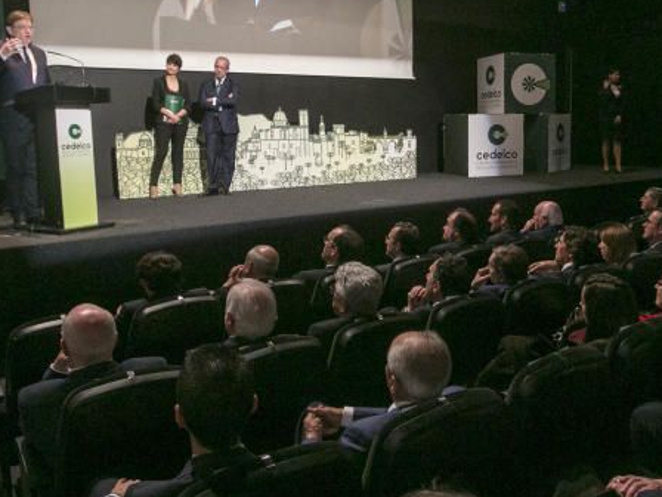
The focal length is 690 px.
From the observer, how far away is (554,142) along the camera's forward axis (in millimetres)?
9012

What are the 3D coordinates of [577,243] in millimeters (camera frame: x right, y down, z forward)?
(1259, -29, 3378)

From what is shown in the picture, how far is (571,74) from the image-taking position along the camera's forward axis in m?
10.5

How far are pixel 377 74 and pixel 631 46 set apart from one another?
5.22 meters

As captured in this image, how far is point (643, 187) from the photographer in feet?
24.8

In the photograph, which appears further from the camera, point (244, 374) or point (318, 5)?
point (318, 5)

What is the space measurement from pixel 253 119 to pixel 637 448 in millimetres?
5948

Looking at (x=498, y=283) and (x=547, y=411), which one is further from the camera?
(x=498, y=283)

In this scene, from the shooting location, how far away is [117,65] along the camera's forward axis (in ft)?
21.2

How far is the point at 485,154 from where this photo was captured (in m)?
8.27

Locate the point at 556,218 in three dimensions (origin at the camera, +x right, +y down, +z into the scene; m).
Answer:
(1.47, -0.20, 4.30)

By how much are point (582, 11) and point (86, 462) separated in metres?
10.8

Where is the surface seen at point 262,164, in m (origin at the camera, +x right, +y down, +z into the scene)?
(-0.69, -0.89, 7.32)

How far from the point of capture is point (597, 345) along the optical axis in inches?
84.8

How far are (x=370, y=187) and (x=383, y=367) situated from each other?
480 cm

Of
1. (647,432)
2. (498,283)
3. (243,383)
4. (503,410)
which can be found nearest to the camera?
(243,383)

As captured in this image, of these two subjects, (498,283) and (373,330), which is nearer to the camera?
(373,330)

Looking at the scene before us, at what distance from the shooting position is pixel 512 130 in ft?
27.7

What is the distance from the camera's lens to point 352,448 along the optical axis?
137 cm

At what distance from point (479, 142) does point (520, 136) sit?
72 cm

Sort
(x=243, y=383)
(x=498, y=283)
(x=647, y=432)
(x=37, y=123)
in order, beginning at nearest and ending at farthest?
(x=243, y=383)
(x=647, y=432)
(x=498, y=283)
(x=37, y=123)

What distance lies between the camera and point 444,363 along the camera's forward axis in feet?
5.52

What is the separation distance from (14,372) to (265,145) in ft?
16.8
